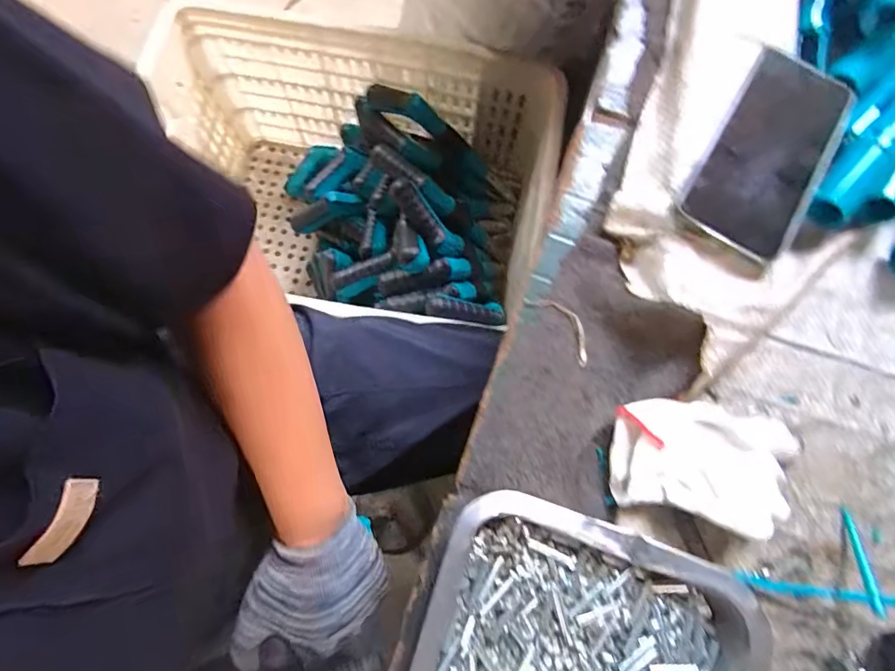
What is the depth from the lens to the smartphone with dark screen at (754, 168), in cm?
33.5
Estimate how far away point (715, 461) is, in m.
0.299
